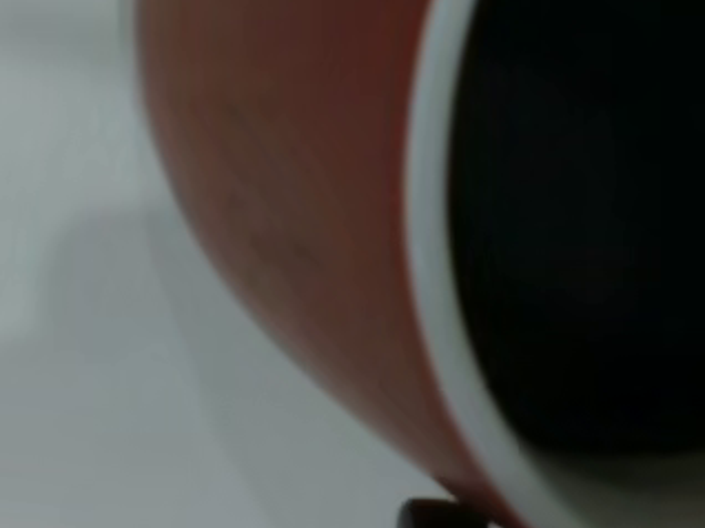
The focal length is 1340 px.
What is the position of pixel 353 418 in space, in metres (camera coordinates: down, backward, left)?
(0.022, -0.198, 0.000)

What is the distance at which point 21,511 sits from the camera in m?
0.186

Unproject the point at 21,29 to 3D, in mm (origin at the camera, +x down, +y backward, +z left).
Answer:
(-29, -166, 42)

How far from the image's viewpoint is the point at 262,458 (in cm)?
19.6

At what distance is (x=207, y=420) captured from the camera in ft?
0.627

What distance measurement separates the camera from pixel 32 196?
0.173m

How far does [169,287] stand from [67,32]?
0.124 feet

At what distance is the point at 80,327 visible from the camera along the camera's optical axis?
7.12 inches

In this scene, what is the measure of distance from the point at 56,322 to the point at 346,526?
0.056m

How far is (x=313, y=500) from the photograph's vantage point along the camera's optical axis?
0.201m

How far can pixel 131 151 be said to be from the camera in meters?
0.175

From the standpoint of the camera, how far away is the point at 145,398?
0.187 m

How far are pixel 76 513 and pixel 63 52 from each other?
6.6 cm

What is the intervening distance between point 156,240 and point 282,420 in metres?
0.034

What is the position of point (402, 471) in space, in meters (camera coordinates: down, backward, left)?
(0.031, -0.204, -0.007)

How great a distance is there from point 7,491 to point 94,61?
61mm

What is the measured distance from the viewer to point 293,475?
0.199 meters
